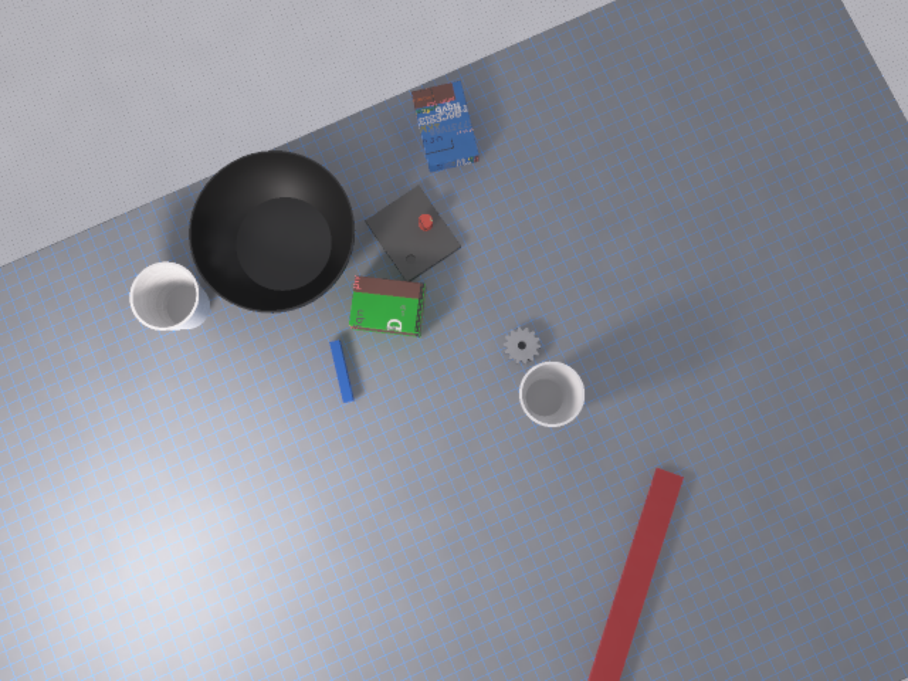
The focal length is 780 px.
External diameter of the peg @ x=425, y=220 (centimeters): 1.7 centimetres
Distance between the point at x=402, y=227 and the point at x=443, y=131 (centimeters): 12.7 centimetres
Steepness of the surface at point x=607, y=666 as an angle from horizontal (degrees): 0 deg
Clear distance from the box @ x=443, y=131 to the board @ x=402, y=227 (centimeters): 2.2 centimetres
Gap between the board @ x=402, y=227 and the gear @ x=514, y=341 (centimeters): 11.9 centimetres
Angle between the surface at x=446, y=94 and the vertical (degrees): 90 deg
